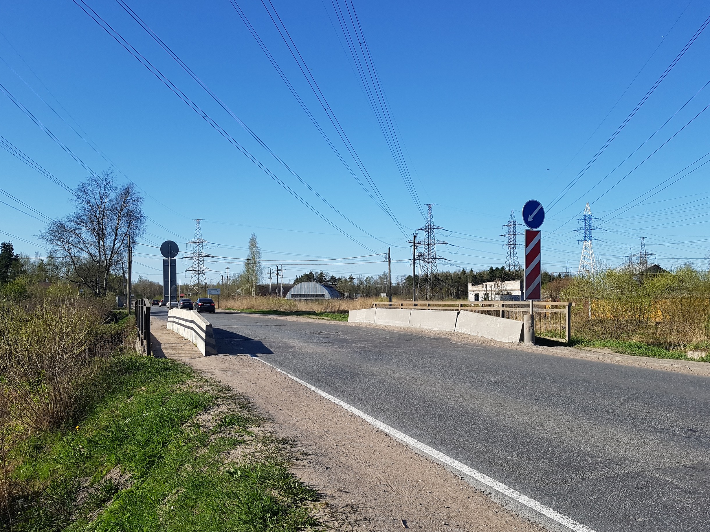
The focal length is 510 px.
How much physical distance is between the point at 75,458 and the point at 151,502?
11.4ft

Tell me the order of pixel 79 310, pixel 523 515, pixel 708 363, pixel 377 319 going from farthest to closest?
pixel 377 319 > pixel 79 310 > pixel 708 363 > pixel 523 515

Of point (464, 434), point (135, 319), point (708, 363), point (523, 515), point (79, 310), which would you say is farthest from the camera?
point (135, 319)

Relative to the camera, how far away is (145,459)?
5.70 meters

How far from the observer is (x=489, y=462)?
4.63 meters

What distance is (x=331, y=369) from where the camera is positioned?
410 inches

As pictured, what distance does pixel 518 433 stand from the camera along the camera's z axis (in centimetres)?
553

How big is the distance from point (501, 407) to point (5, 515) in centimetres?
670

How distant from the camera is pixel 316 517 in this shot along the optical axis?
3.39m

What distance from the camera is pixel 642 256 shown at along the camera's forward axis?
45.5 m

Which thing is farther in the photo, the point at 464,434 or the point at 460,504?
the point at 464,434

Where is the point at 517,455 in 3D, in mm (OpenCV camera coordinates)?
(1549, 1811, 4836)

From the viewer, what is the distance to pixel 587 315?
1905 cm

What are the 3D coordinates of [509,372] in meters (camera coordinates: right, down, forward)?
(2.88, 2.01, 9.52)

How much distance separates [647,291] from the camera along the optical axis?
1809 centimetres

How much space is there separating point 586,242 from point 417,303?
1502 inches

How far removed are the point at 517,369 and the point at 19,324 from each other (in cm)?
977

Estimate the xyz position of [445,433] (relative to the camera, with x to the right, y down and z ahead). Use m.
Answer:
(1.00, 1.87, 5.59)

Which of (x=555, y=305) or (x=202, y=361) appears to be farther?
(x=555, y=305)

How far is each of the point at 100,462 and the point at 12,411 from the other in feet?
10.2

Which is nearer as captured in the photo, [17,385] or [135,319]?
[17,385]

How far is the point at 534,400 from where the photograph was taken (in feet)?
23.4

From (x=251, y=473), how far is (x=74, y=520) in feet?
10.00
